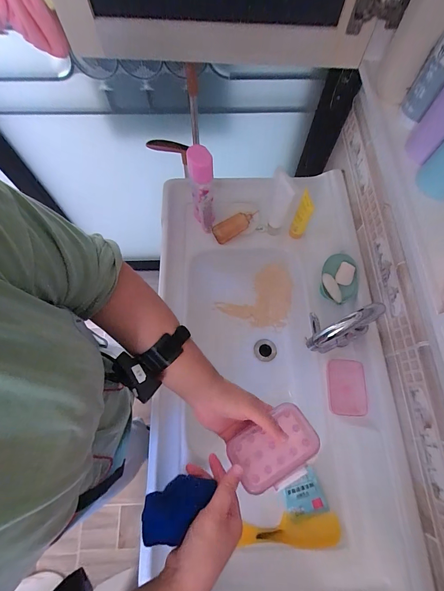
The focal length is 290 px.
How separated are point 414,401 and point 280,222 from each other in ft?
1.520

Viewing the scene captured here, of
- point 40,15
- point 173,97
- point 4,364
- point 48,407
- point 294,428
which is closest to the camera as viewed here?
point 4,364

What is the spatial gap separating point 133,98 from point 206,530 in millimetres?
868

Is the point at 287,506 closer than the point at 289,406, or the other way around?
the point at 289,406

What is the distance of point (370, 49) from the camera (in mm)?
457

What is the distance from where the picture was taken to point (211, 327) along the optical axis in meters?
0.801

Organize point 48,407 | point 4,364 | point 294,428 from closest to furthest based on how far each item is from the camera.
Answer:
point 4,364 < point 48,407 < point 294,428

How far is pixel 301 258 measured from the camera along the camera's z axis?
0.769 m

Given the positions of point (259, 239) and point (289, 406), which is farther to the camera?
point (259, 239)

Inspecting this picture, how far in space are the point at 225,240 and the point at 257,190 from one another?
0.154m

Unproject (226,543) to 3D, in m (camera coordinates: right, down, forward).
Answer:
(0.005, 0.281, 0.332)

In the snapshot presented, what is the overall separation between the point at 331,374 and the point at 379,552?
31.3 centimetres

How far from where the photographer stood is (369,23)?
1.355 ft

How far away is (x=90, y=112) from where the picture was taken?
0.758 meters

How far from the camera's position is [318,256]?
75.8cm

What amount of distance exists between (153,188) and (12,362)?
31.09 inches

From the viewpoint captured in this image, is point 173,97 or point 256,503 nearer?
point 256,503

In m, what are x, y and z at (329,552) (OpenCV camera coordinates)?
(0.196, 0.470, 0.535)

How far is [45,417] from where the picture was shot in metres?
0.254

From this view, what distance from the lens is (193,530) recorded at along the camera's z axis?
12.77 inches

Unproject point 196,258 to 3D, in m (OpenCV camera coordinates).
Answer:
(-0.066, -0.097, 0.767)

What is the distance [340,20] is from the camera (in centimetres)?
39.9

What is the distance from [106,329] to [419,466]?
1.877 ft
